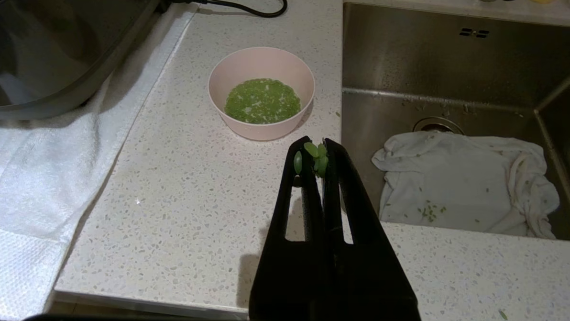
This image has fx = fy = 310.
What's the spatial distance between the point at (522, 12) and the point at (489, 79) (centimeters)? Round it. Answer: 14
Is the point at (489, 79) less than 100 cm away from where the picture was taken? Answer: Yes
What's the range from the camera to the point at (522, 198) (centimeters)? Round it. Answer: 58
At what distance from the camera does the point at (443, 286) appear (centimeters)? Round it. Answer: 29
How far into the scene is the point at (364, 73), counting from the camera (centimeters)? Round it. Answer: 65
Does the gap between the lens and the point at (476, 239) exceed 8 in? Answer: Yes
